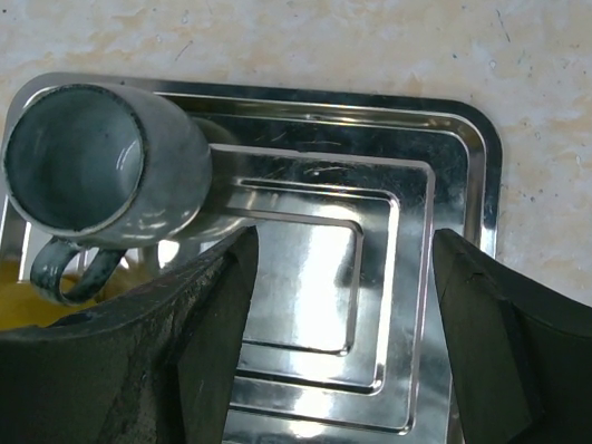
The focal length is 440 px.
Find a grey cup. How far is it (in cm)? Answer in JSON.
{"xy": [107, 164], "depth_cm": 29.0}
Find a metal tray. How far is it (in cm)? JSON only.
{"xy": [346, 181], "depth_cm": 29.4}
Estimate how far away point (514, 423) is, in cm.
7.9
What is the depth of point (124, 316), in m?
0.08
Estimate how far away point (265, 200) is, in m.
0.30
